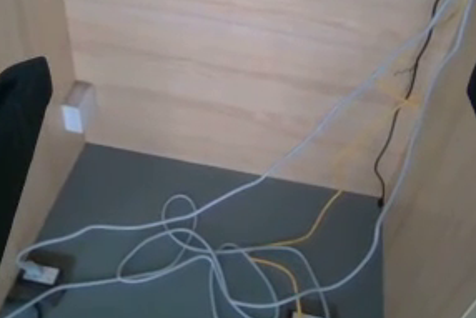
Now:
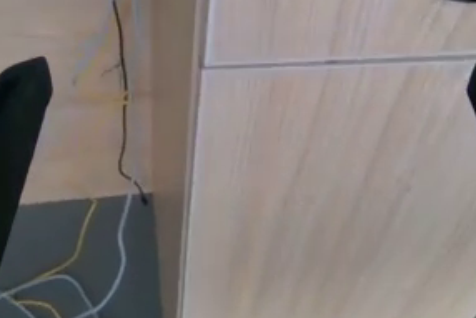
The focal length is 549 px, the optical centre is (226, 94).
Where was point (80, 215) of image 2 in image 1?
[322, 201]
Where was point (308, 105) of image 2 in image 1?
out of view
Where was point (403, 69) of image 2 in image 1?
out of view
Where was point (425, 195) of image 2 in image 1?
out of view
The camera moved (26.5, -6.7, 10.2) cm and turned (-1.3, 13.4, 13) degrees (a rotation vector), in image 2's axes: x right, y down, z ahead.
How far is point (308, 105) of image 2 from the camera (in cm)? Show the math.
In image 1: out of view, so can't triangulate
Depth by eye ≈ 42.0 cm
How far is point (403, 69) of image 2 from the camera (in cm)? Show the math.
In image 1: out of view, so can't triangulate
Depth by eye ≈ 41.0 cm
